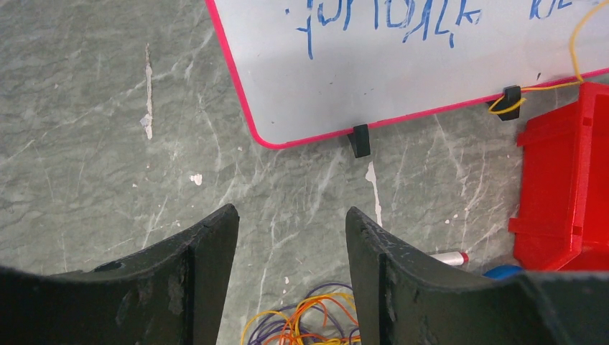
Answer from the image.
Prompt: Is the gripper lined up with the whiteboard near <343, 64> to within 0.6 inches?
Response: No

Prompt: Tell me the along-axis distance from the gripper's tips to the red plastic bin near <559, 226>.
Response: 4.8 centimeters from the fingertips.

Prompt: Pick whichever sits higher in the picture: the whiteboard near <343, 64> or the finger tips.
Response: The whiteboard near <343, 64> is higher in the picture.

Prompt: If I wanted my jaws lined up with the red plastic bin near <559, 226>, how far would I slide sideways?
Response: About 21.6 centimeters right, I think.

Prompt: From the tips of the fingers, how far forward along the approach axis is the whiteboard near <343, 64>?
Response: About 14.5 centimeters, forward only.

